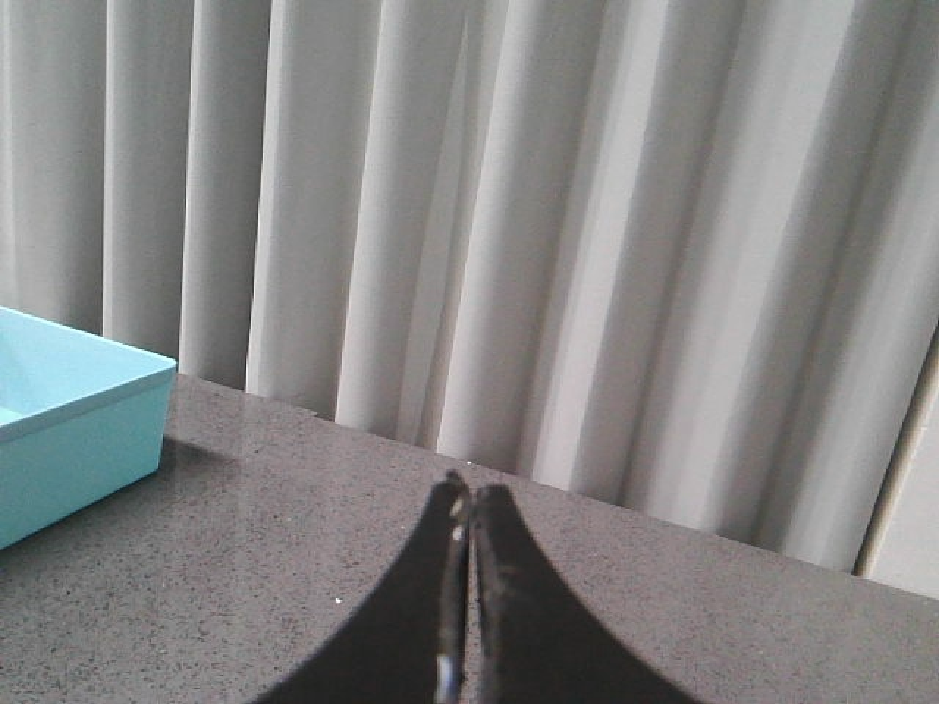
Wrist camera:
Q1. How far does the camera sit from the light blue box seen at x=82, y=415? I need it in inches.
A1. About 21.0 in.

